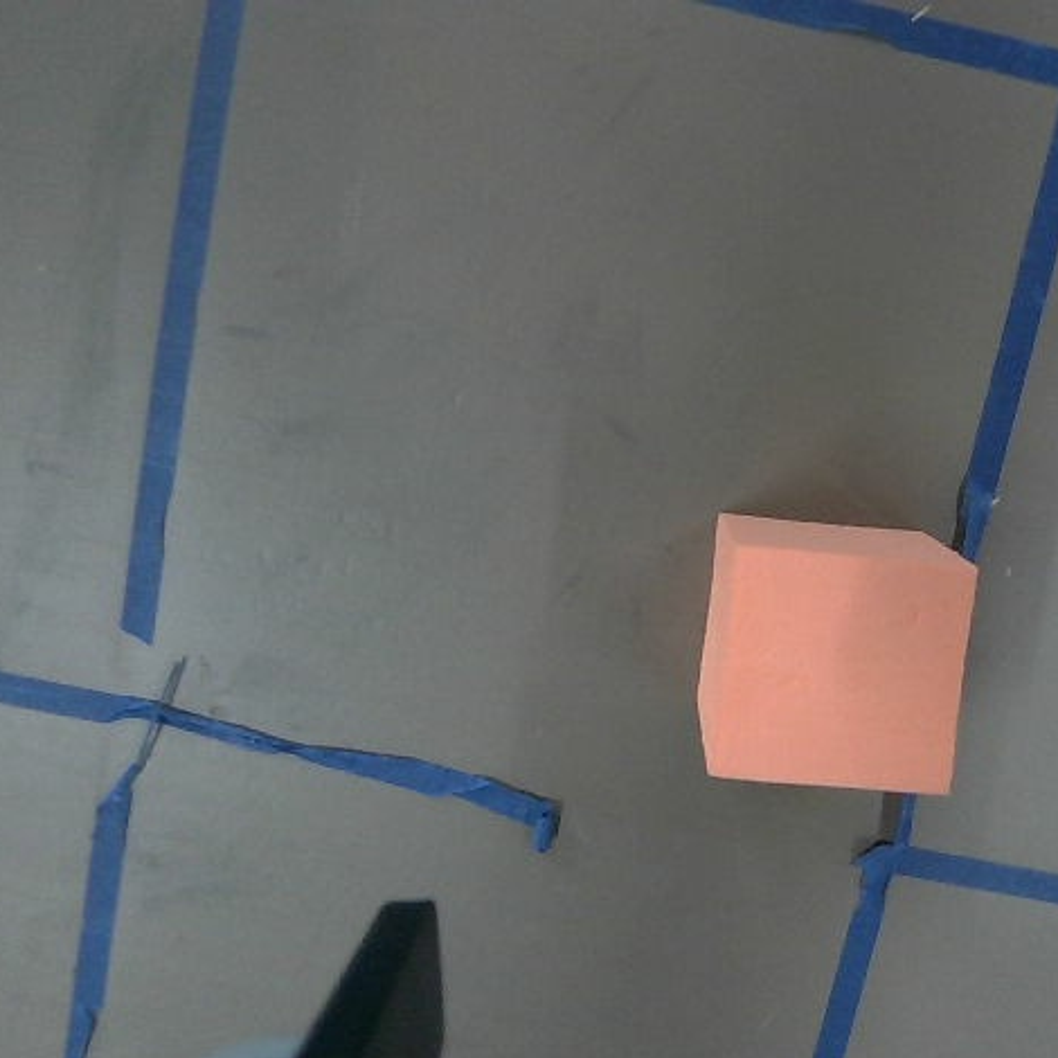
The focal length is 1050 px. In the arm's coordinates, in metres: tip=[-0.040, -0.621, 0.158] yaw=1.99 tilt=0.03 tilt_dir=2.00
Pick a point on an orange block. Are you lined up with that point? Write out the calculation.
Orange block: at (831, 676)
Spot straight below the gripper: (710, 725)
Error right in the picture ≈ 0.030 m
Error up in the picture ≈ 0.012 m
Picture right, in the arm's axes = (cos(yaw), sin(yaw)) = (cos(1.99), sin(1.99)) = (-0.407, 0.913)
Picture up, in the arm's axes = (-sin(yaw), cos(yaw)) = (-0.913, -0.407)
Move = error right * picture right + error up * picture up = 0.030 * (-0.407, 0.913) + 0.012 * (-0.913, -0.407) = (-0.023, 0.023) m
Goal = tip + move = (-0.040, -0.621) + (-0.023, 0.023) = (-0.063, -0.598) m
Distance to move = sqrt((-0.023)^2 + 0.023^2) = 0.033 m
Lined up (within 0.02 m)? 0.033 >= 0.02, so no
